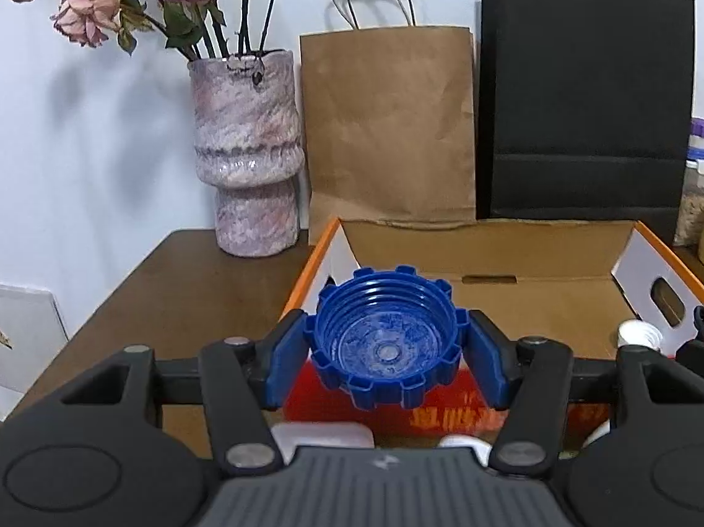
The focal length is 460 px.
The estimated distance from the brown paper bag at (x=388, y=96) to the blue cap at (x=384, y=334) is 0.41 metres.
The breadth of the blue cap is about 0.05 metres.
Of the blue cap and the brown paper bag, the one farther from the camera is the brown paper bag.
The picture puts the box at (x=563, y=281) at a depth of 0.47 metres.
